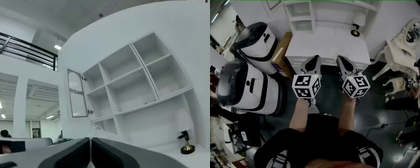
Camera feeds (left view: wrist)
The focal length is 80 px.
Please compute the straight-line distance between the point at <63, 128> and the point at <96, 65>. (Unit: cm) roughly 146.6 cm
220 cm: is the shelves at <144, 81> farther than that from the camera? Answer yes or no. no
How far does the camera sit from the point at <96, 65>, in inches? roughly 42.6 in
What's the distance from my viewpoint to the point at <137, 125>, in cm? roughly 84.6 cm
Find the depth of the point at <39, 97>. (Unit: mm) roughly 2583 mm
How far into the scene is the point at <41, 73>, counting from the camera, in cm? roughly 177.7 cm
